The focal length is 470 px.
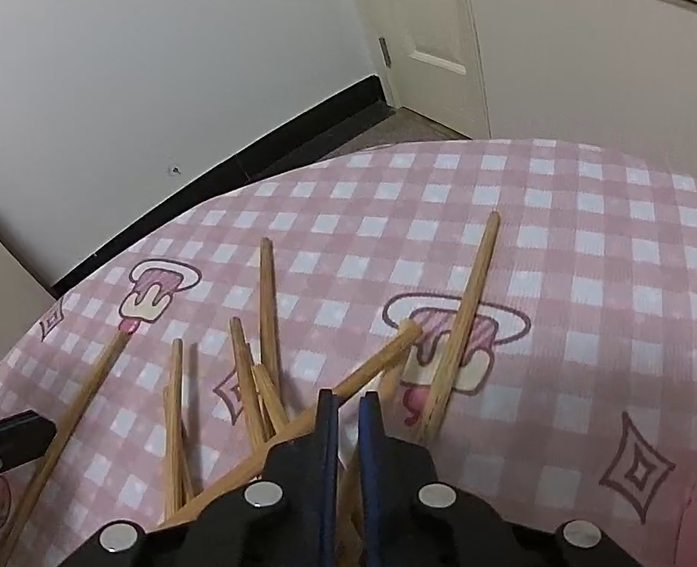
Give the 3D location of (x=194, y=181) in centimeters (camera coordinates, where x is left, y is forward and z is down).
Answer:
(50.7, 145.9, -33.6)

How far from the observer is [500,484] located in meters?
0.123

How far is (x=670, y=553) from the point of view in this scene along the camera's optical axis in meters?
0.092

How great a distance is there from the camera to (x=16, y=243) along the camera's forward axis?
122.0 centimetres

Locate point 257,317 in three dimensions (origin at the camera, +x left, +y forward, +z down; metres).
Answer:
(0.038, 0.194, 0.014)

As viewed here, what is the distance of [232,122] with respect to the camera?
4.675 feet

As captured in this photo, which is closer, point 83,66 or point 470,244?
point 470,244

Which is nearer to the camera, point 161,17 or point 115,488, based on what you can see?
point 115,488

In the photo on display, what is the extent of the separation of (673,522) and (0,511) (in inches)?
10.83

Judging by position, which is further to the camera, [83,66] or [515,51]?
[83,66]

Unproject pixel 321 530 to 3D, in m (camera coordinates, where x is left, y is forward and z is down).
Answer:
(0.005, 0.071, 0.042)

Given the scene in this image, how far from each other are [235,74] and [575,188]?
4.514 feet

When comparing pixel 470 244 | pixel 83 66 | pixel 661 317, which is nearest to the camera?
pixel 661 317

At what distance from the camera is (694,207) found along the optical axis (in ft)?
0.530

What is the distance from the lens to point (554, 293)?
15.8 cm

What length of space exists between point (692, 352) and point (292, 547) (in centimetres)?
14.1

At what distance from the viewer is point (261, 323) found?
185mm

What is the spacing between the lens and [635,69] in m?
0.274

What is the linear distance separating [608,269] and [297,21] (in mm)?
1452

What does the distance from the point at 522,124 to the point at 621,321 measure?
34.5cm

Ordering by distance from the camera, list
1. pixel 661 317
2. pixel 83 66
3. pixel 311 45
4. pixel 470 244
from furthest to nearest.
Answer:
1. pixel 311 45
2. pixel 83 66
3. pixel 470 244
4. pixel 661 317

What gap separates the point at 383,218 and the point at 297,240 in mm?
42

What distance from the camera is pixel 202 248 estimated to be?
0.774 feet
